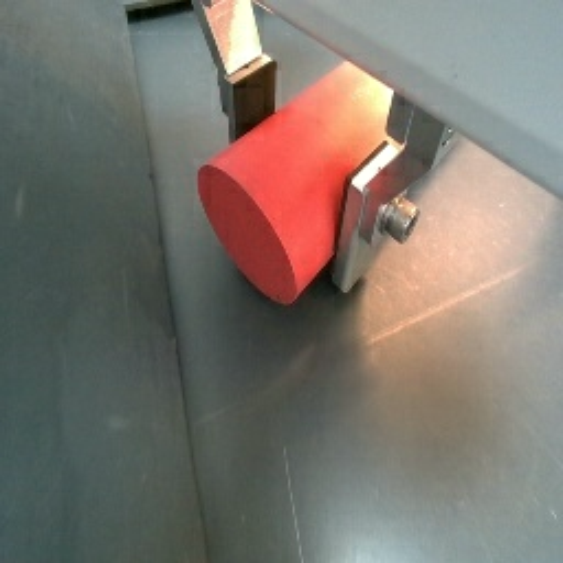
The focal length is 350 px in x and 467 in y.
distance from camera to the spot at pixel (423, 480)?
4.2 inches
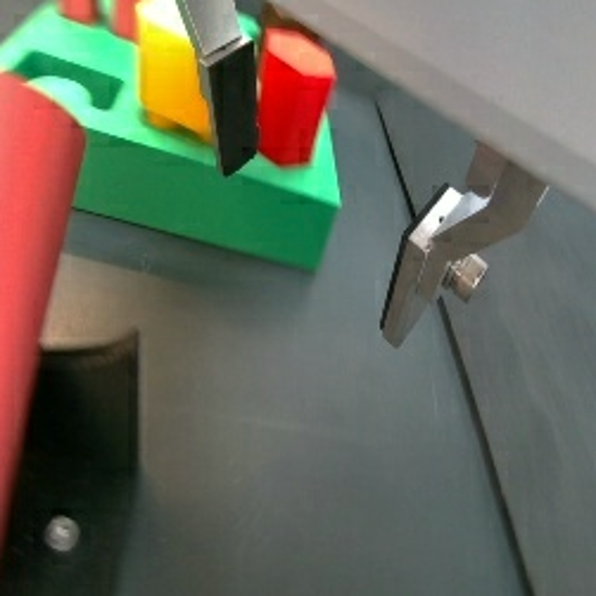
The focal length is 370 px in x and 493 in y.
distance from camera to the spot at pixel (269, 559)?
6.8 inches
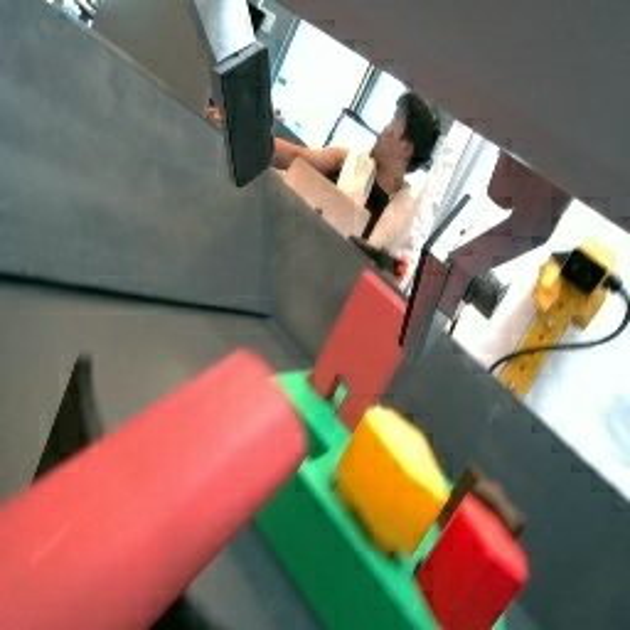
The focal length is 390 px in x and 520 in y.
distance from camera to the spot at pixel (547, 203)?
3.3 inches
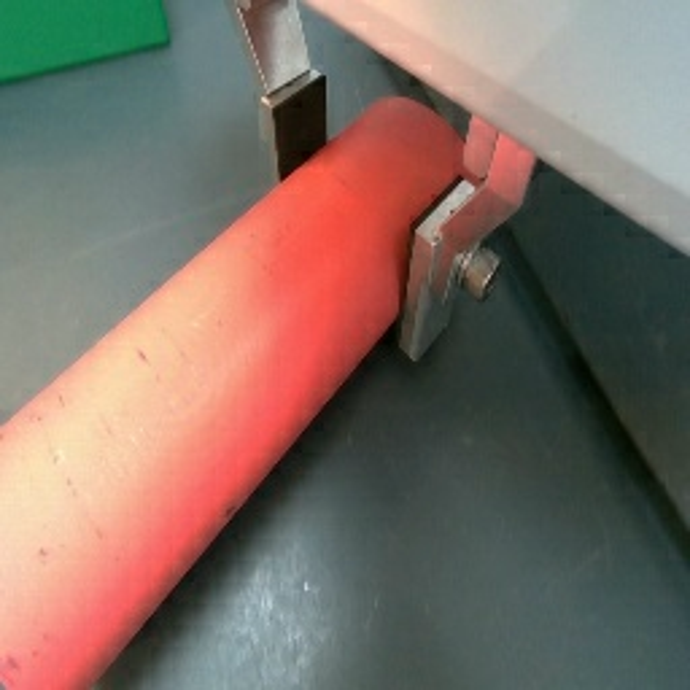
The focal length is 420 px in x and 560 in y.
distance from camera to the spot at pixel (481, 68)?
2.5 inches
